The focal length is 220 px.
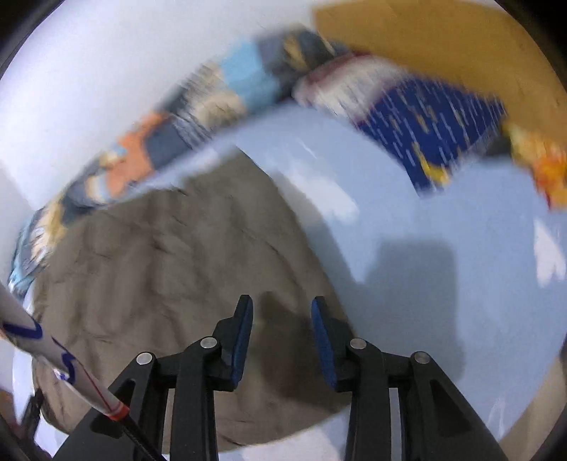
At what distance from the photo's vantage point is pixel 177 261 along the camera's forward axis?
0.522 feet

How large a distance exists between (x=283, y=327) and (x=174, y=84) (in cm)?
109.7

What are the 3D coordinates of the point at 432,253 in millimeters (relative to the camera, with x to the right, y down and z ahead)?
(171, 9, 199)

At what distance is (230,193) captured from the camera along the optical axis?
197 mm

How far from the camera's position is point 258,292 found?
132 mm

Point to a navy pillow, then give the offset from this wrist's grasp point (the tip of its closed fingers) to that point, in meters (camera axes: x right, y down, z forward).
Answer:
(436,120), offset (0.277, -0.257, 0.134)

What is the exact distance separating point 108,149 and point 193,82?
390 mm

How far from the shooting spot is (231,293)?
0.445ft

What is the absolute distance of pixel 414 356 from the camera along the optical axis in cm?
6.3

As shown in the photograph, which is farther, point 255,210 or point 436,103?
point 436,103

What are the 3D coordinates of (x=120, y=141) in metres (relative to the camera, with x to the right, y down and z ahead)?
(-0.561, -0.365, 0.552)

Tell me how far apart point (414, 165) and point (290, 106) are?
0.50 metres

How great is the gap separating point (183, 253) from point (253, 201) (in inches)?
2.84

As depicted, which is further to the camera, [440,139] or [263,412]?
[440,139]

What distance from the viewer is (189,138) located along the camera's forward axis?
50.4 cm

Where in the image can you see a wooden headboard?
[442,46]

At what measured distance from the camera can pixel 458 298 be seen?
160 mm

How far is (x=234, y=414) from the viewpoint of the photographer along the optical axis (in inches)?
3.75

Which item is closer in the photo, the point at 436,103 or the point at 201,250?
the point at 201,250
